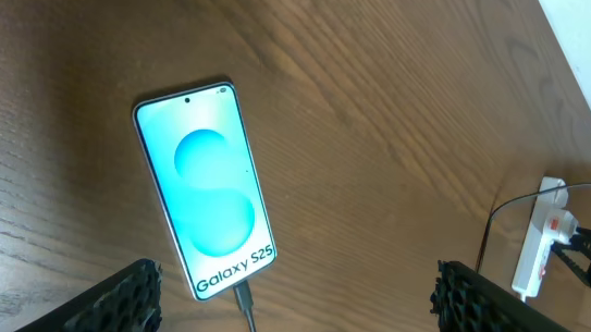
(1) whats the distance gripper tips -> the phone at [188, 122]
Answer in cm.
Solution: 16cm.
